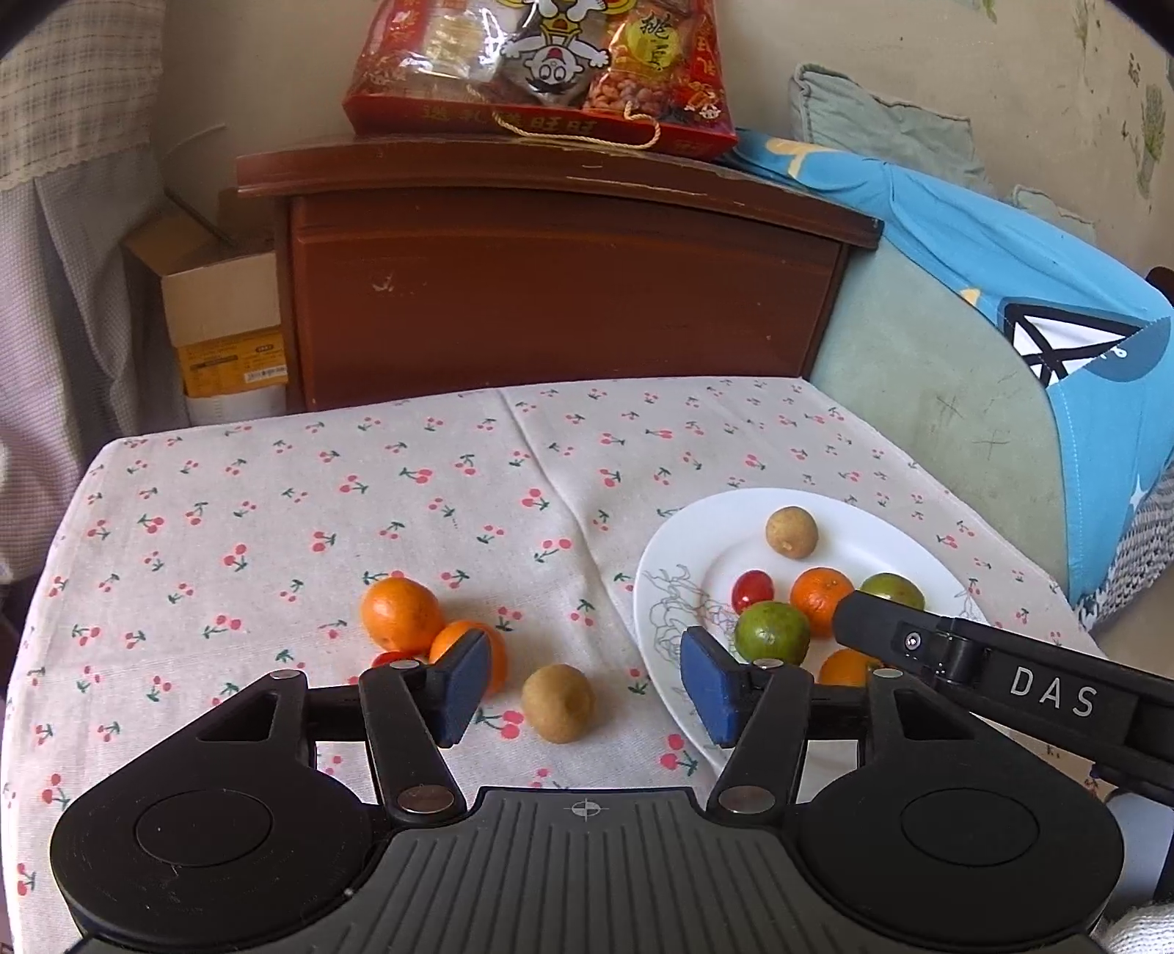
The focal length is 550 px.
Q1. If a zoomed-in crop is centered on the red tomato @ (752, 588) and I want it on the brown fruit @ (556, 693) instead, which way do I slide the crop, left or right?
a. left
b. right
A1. a. left

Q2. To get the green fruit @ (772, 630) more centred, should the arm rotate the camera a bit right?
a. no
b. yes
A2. b. yes

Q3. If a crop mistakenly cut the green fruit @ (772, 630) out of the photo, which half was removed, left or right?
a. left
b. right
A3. b. right

